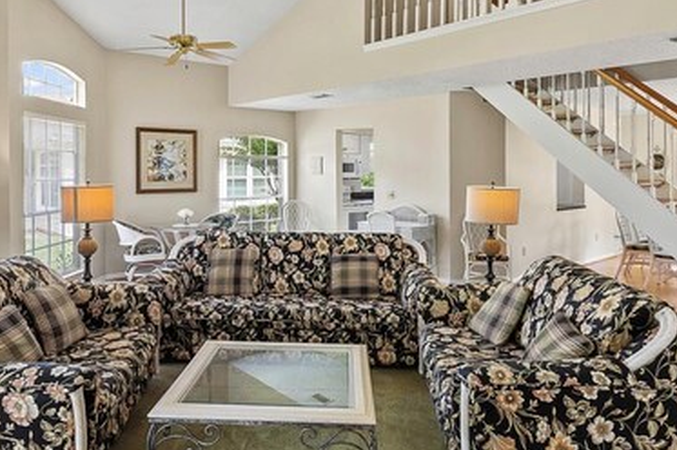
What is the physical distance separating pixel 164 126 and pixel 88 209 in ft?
11.2

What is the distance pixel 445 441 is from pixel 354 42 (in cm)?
406

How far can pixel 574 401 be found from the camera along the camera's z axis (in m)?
2.18

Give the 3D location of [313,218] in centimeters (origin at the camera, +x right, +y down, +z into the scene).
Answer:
(-41, -12, 841)

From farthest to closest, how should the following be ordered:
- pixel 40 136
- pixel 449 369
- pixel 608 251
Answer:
pixel 608 251
pixel 40 136
pixel 449 369

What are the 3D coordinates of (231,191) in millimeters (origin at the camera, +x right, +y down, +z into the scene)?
(-1588, -512, 7972)

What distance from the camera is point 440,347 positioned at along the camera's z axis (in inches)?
122

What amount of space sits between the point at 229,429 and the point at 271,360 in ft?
1.38

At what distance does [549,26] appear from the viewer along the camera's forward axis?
159 inches

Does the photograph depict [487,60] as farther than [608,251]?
No

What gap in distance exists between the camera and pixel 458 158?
6623 millimetres

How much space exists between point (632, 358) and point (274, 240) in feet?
9.36

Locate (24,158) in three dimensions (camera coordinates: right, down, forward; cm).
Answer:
(-312, -66, 525)

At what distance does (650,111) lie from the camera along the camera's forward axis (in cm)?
448

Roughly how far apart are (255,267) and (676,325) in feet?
9.52

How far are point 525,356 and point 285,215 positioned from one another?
5.95m

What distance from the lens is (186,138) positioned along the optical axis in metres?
7.35

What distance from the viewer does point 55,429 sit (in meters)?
2.07

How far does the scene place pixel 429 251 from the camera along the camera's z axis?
6851 mm

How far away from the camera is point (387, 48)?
529 centimetres

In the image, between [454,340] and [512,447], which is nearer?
[512,447]

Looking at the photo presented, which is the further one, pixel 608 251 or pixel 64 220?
pixel 608 251

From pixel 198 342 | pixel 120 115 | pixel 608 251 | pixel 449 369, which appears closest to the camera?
pixel 449 369
